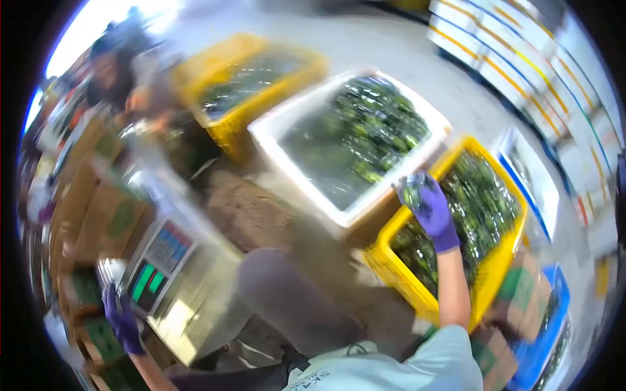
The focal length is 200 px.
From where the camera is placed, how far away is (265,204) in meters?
0.551

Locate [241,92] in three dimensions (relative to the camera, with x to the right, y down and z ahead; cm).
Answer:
(-36.7, -46.8, 72.4)

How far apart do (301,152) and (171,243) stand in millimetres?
521

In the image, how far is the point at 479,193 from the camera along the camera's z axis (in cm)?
61.0

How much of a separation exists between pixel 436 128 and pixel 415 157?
0.197 metres

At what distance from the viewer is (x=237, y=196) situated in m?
0.557

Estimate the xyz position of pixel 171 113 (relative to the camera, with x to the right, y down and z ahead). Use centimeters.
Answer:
(-66.0, -37.2, 61.1)

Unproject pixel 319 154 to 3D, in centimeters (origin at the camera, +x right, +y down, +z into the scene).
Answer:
(-2.3, -16.3, 71.3)

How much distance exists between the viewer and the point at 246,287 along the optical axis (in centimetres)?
31.5

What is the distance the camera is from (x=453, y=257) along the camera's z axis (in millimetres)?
341

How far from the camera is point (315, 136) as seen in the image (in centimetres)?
69.8

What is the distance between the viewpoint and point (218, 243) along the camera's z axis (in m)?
0.412

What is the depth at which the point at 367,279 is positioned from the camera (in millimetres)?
701

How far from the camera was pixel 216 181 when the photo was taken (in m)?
0.577
